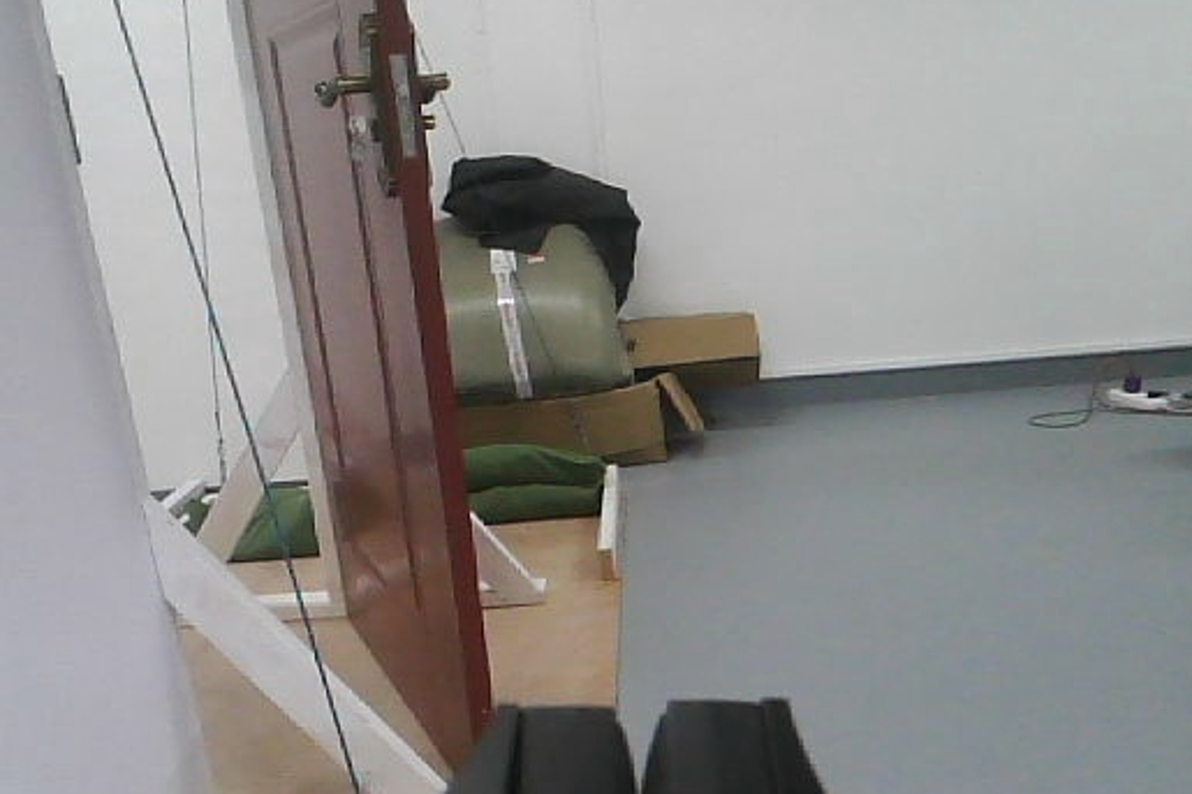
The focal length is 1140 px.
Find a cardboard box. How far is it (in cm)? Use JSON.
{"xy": [709, 350], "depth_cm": 367.5}
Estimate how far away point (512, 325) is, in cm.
337.8
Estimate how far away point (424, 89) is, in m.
1.478
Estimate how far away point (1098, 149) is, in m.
3.736
